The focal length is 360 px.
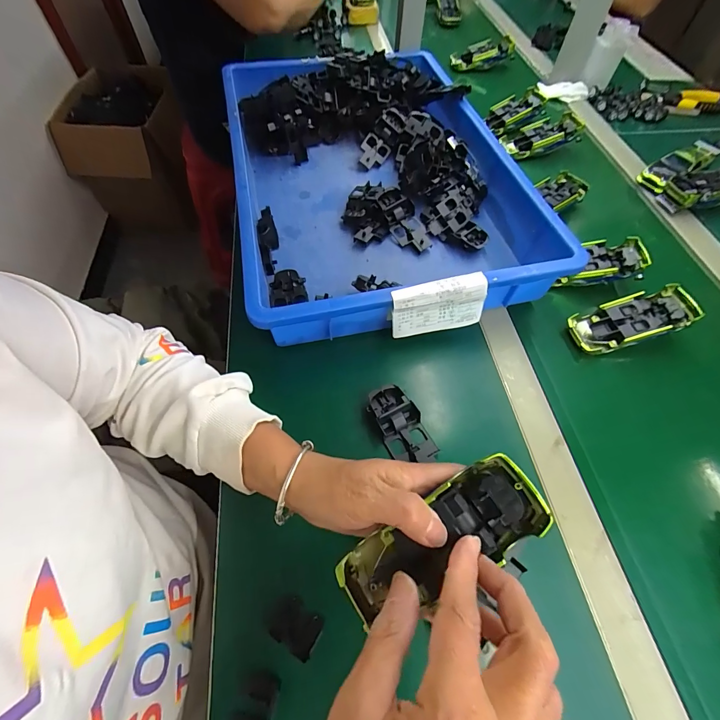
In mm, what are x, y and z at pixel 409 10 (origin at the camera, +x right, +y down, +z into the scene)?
(86, -604, 615)

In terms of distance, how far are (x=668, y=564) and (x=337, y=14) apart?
1266 mm

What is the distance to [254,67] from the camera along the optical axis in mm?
600

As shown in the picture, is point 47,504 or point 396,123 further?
point 396,123

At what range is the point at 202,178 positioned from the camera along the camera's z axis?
105.2 centimetres

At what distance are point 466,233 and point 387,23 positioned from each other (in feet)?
5.93

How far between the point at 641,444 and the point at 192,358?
476 mm

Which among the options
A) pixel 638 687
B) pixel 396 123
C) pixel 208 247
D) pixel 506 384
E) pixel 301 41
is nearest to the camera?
pixel 638 687

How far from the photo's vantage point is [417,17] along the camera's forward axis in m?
0.64

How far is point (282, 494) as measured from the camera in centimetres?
24.2

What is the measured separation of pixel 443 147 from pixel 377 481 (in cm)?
54.0

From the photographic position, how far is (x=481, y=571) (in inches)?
7.62

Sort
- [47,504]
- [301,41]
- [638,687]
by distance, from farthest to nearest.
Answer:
[301,41]
[638,687]
[47,504]

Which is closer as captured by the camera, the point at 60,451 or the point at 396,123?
the point at 60,451

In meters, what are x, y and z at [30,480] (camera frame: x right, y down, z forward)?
(-0.165, 0.060, 0.178)

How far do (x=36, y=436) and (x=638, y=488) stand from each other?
50.5 cm

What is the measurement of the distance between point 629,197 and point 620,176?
4.0 cm

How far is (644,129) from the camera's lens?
27.81 inches

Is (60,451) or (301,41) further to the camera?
(301,41)

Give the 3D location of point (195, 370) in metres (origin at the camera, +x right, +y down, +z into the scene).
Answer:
(-0.143, 0.009, 0.309)

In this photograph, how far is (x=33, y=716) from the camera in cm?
15.5

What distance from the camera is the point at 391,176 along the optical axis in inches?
22.83

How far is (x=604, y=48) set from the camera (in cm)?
69.2
